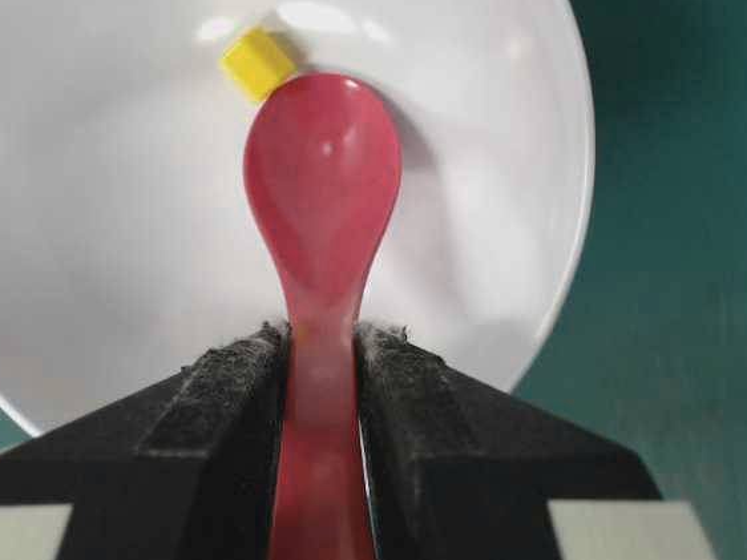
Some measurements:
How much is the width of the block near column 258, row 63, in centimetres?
1.4 cm
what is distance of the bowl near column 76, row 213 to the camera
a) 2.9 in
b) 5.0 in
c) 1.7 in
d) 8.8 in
d
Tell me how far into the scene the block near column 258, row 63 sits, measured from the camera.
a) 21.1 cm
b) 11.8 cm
a
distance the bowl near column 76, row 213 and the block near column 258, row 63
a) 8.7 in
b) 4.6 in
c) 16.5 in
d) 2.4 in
d
